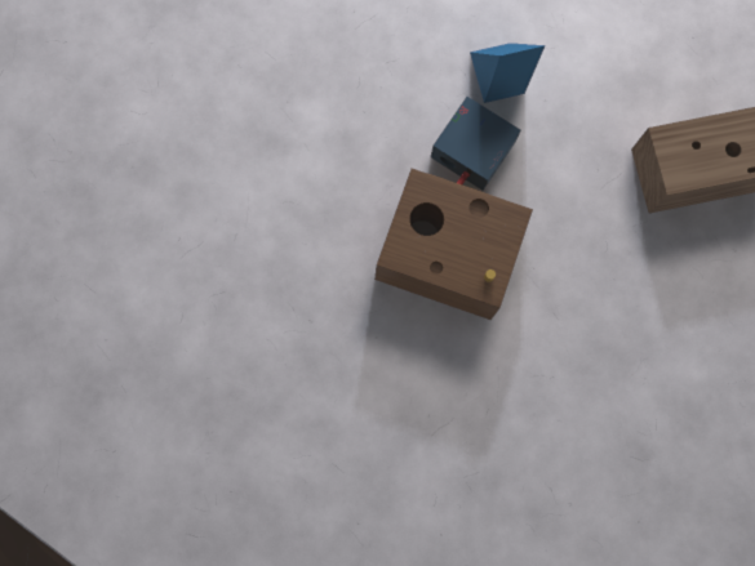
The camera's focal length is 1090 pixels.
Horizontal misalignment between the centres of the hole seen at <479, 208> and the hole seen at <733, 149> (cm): 25.0 centimetres
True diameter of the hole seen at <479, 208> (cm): 1.9 centimetres
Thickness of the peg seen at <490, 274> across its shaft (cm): 0.9 centimetres
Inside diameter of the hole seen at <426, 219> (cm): 3.3 centimetres
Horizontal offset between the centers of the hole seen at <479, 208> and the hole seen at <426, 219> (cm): 5.0 centimetres
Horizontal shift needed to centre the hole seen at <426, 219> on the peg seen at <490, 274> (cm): 7.9 centimetres
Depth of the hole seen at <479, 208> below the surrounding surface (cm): 0.7 centimetres
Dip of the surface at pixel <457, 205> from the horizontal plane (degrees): 0 degrees
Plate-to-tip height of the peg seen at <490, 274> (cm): 1.4 centimetres
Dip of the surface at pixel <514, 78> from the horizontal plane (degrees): 90 degrees
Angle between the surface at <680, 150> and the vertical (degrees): 90 degrees
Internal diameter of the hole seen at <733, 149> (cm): 1.6 centimetres
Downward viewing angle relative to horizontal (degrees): 78 degrees
